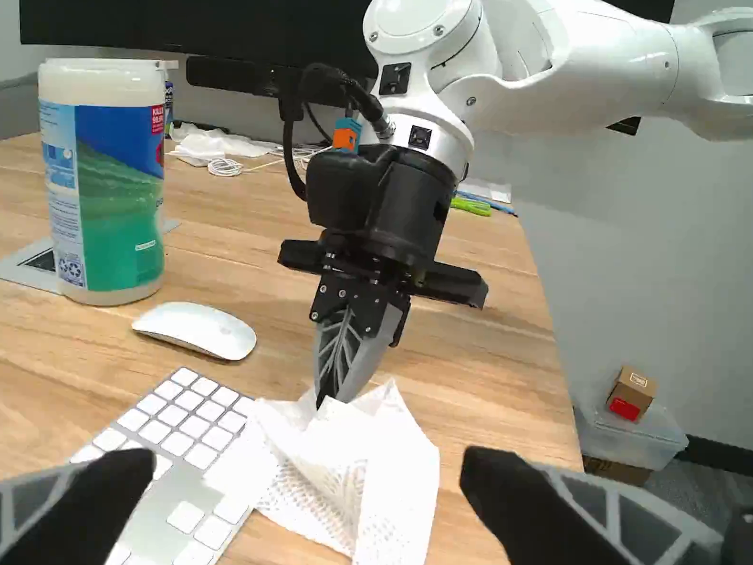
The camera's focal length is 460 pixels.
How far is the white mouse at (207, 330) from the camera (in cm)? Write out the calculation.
Actual size ≈ 10.4 cm
Edge pixels: (147, 311), (255, 345)
Apparent size = √((255 - 147)² + (345 - 311)²) = 113 px
Distance = focal length · actual size / apparent size = 460 · 10.4 / 113 = 42.3 cm
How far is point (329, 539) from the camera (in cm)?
26.4
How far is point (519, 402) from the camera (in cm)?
40.2
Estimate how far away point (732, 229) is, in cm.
109.7
